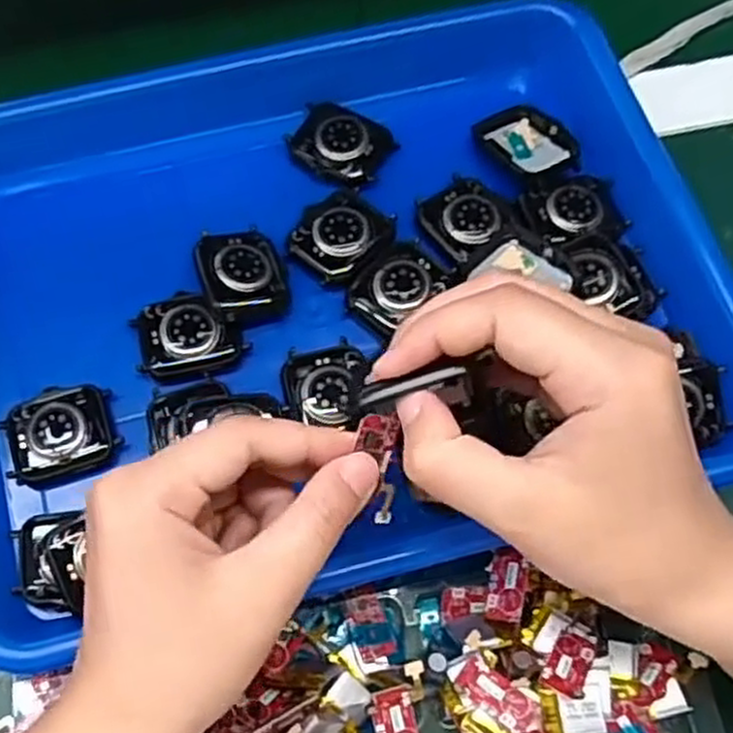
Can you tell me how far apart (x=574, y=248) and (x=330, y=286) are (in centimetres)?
10.4

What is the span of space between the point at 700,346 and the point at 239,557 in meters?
0.223

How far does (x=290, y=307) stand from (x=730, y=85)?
1.039 ft

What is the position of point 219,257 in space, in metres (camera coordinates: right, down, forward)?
(-0.064, -0.045, 0.330)

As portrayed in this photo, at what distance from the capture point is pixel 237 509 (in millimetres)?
266

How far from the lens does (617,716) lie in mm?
277

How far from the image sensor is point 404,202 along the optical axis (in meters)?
0.364

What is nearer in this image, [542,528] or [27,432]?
[542,528]

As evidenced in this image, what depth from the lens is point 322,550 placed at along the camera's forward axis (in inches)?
8.80

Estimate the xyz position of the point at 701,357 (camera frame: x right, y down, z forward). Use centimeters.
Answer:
(13.5, -0.1, 34.1)

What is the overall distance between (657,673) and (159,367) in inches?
8.94

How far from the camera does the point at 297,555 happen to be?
219 millimetres

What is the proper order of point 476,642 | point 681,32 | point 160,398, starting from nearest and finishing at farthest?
point 476,642 → point 160,398 → point 681,32

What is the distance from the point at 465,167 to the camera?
376mm

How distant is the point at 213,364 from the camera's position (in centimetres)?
32.3

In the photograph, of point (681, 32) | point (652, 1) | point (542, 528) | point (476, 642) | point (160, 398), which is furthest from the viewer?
point (652, 1)

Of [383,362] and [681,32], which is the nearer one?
[383,362]

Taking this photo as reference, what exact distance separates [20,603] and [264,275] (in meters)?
0.166

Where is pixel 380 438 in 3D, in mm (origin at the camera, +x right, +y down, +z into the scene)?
(3, 24, 246)

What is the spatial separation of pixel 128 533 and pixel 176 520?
0.014 meters

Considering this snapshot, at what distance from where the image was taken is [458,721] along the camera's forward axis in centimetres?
27.5

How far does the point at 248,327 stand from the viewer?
13.08 inches

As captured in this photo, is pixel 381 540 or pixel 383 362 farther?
pixel 381 540
